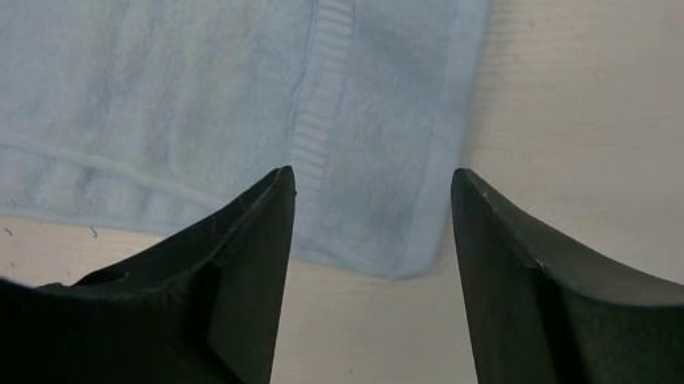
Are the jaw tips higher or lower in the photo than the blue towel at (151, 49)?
lower
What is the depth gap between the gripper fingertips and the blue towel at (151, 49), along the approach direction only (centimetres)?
11.9 centimeters
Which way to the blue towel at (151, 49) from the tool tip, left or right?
left
